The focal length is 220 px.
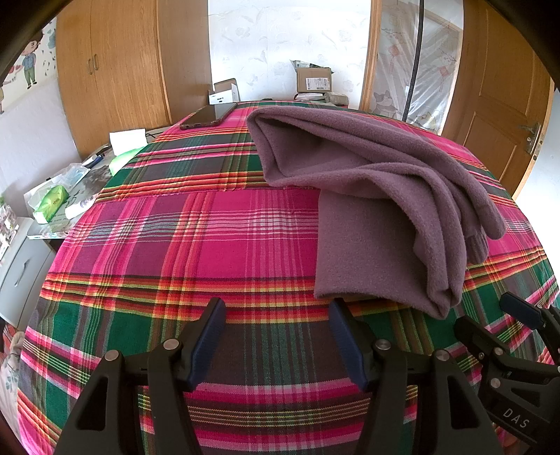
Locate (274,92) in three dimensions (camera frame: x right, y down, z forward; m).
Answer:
(-0.022, -0.955, 1.093)

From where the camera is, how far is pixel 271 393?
9.3 cm

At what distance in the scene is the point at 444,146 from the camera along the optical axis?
357mm

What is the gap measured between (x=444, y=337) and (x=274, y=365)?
11.8 cm

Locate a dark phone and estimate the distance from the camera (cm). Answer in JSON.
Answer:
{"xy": [208, 116], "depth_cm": 33.9}

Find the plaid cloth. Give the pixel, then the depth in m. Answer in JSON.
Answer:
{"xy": [210, 252], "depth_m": 0.150}

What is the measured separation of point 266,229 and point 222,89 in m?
1.325

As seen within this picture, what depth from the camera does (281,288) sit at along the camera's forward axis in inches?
5.26

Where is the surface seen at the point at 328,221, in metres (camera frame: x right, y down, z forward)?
(0.031, -0.015, 0.128)

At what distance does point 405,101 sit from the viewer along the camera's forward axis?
1170 mm

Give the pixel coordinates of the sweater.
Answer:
(368, 196)

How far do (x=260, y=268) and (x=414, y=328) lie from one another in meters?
0.113

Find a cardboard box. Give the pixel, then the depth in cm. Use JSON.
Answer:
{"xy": [313, 79], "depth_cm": 90.4}

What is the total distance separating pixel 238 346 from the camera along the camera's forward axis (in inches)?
4.32

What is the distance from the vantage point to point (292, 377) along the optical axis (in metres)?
0.099

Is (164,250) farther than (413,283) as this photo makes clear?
Yes

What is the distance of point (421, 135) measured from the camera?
377 millimetres

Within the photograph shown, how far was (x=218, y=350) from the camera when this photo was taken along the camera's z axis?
10.8cm

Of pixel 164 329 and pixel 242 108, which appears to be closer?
pixel 164 329

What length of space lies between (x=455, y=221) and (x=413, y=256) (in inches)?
1.30
